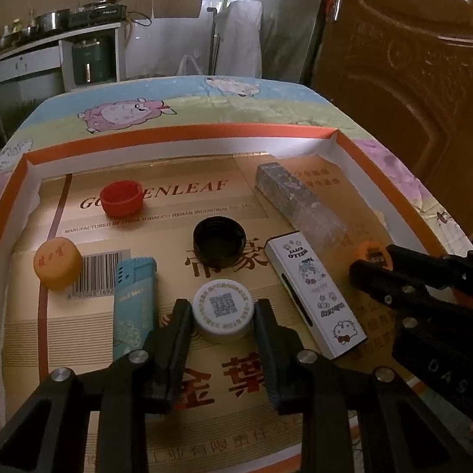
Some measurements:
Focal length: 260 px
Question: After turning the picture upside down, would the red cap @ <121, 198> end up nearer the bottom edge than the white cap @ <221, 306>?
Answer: yes

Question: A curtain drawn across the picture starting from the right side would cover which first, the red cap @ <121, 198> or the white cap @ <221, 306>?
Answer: the white cap

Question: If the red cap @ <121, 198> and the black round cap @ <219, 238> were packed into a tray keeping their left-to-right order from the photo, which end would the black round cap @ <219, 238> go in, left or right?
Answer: right

